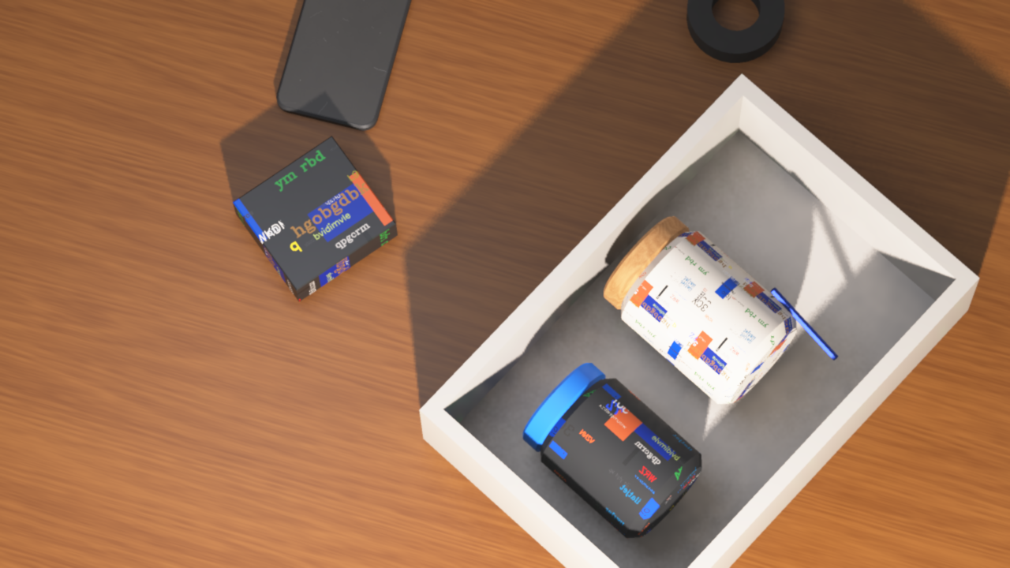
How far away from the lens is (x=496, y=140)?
2613 mm

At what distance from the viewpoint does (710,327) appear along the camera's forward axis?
2.498 meters

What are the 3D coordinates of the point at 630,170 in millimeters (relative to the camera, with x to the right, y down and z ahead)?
(82, -74, 2606)

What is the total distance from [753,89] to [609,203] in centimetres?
12.9

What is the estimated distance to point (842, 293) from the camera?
257.8cm

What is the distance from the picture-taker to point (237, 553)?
99.98 inches

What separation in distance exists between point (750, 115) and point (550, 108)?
5.51 inches

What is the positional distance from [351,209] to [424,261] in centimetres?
6.0

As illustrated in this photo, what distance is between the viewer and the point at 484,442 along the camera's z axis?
8.380 feet

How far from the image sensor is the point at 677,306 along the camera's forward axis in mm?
2503

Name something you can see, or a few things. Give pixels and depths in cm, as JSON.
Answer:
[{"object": "jar", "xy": [612, 450], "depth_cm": 247.9}, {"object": "box", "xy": [315, 218], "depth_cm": 257.0}]

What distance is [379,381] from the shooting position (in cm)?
256.9

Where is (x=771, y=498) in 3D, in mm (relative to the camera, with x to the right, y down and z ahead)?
(164, 132, 2468)

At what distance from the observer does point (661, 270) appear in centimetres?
250.7

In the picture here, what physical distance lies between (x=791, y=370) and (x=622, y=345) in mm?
109
